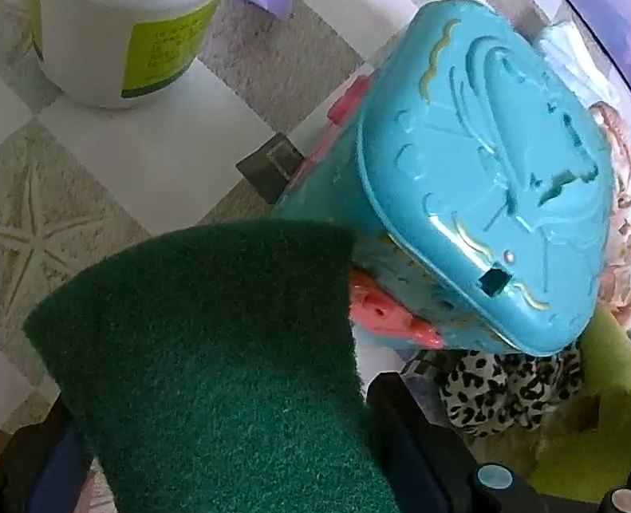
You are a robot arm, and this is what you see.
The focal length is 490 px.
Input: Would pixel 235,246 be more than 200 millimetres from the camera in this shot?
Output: no
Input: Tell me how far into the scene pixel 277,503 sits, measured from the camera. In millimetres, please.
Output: About 87 millimetres from the camera.
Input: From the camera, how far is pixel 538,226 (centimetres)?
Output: Maybe 10.6 centimetres.
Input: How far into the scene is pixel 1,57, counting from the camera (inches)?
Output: Around 5.4 inches.
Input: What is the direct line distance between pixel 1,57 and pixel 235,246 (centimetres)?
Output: 12.3 centimetres or so.
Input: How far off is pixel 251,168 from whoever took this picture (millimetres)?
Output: 173 millimetres from the camera.
